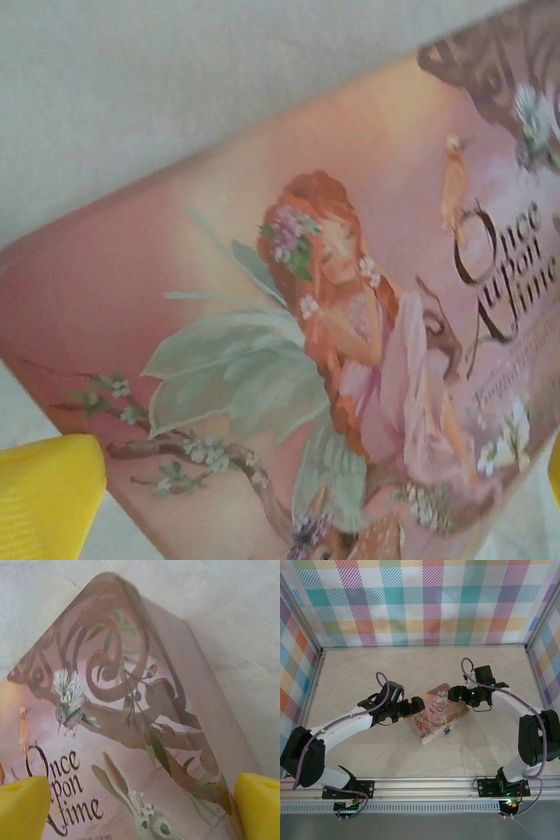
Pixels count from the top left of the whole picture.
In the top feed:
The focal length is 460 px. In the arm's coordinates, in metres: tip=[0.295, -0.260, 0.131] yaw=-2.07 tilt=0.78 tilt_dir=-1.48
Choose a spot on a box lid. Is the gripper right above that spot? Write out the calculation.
Box lid: at (340, 303)
Going straight down, the gripper lands at: (261, 422)
Gap right in the image ≈ 0.025 m
Gap up in the image ≈ 0.026 m
Image right, in the arm's axes = (cos(yaw), sin(yaw)) = (cos(-2.07), sin(-2.07)) = (-0.479, -0.878)
Image up, in the arm's axes = (-sin(yaw), cos(yaw)) = (0.878, -0.479)
Move = gap right * image right + gap up * image up = 0.025 * (-0.479, -0.878) + 0.026 * (0.878, -0.479) = (0.011, -0.034) m
Target = tip + move = (0.295, -0.260) + (0.011, -0.034) = (0.306, -0.294) m
Distance to move = sqrt(0.011^2 + (-0.034)^2) = 0.036 m
Lined up (within 0.02 m)? 0.036 >= 0.02, so no
